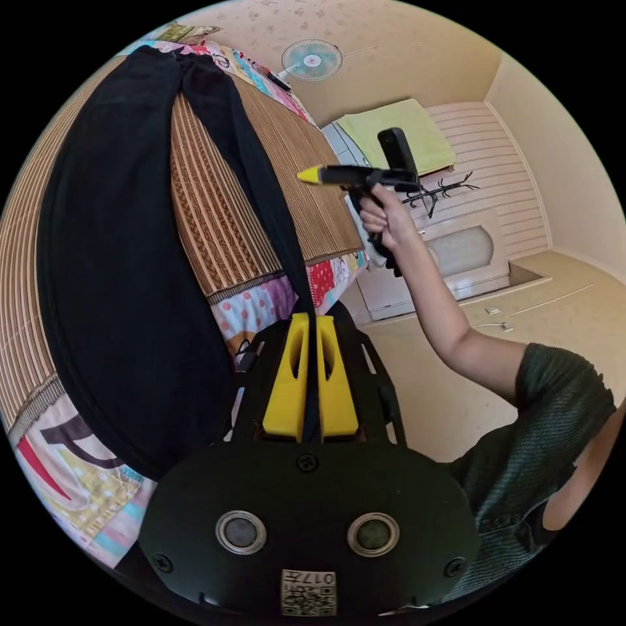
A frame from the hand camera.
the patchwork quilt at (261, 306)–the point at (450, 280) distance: 2.81 m.
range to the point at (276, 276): 0.31 m.
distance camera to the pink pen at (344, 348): No pink pen in this image.
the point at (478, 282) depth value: 2.02 m.
